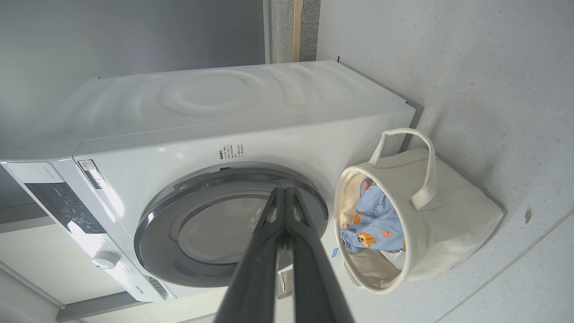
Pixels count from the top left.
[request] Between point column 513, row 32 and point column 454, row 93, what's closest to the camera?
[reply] Point column 513, row 32, by the look of it.
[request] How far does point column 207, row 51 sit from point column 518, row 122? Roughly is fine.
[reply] ~50 inches
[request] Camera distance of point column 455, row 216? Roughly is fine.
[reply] Approximately 15 inches.
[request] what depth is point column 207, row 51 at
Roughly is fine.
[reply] 45 inches or so.
